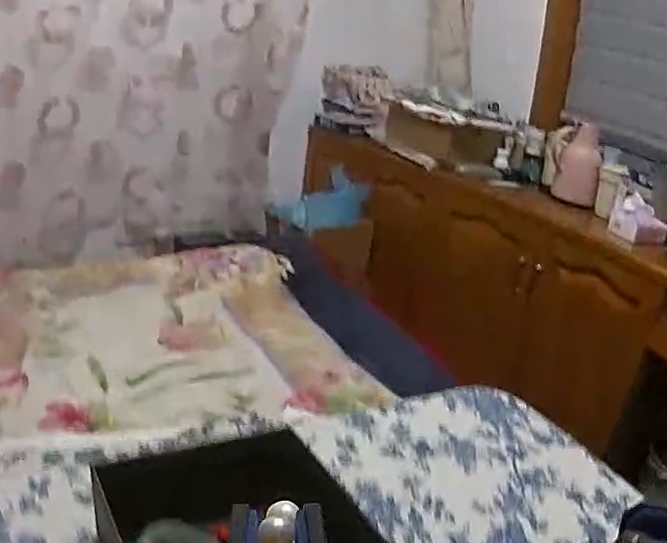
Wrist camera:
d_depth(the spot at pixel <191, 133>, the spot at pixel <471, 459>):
1.7m.
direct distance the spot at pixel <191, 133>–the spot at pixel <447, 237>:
1.0m.
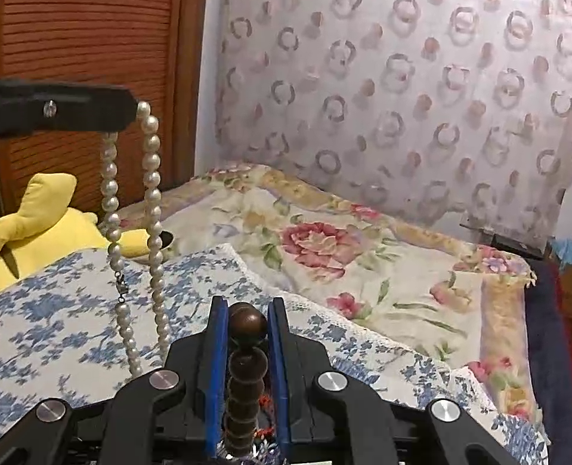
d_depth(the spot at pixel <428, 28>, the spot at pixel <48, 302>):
1.2m.
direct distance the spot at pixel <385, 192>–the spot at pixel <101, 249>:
1.8m.
